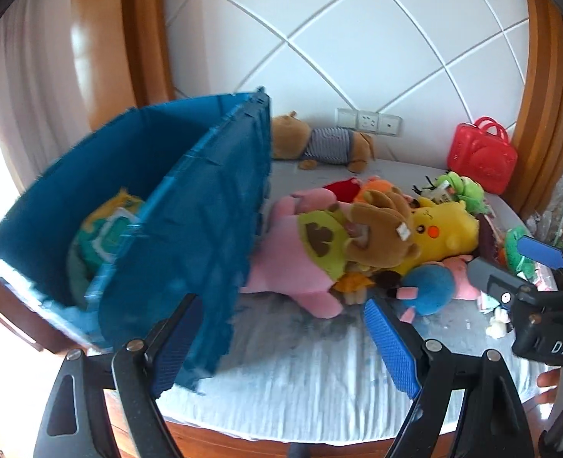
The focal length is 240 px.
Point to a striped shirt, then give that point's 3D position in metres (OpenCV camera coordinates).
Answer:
[321,142], at (0.131, -0.286, 0.736)

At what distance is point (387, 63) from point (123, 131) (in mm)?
867

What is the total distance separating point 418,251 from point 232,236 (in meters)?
0.27

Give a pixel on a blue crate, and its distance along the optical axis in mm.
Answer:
(190,219), 193 mm

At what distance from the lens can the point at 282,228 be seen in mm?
419

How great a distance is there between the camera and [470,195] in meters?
0.51

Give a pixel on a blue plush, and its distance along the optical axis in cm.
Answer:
(429, 285), 35.7 cm

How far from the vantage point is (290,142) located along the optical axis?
741mm

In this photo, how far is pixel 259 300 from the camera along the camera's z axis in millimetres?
438

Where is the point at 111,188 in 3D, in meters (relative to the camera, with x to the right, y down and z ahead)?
(-0.422, -0.102, 0.474)

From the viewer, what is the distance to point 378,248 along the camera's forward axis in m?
0.33

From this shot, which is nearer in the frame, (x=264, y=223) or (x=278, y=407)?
(x=278, y=407)

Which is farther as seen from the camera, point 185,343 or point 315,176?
point 315,176

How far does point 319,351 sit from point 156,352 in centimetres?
35.4

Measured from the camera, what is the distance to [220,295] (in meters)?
0.26

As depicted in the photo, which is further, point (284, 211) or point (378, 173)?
point (378, 173)

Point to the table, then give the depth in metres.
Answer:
(302, 388), 0.315 metres

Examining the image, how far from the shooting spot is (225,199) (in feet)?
0.85

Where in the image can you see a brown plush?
(382,230)

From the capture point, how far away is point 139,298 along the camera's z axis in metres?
0.13

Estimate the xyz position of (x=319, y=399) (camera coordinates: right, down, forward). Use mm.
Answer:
(60, 268, 299)

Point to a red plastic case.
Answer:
(482,157)

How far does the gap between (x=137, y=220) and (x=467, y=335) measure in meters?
0.57
